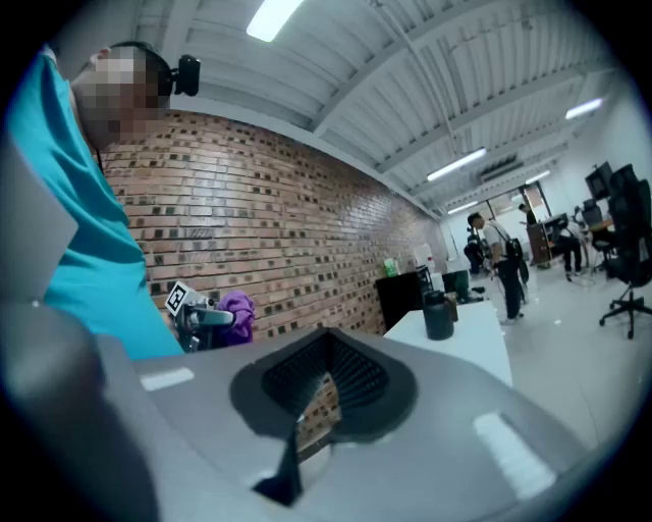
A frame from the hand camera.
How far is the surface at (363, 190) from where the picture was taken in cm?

Somewhere near 181.1 centimetres.

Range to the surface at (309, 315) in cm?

Its depth is about 91.1 centimetres.

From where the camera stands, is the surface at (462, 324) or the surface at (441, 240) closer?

Going with the surface at (462, 324).

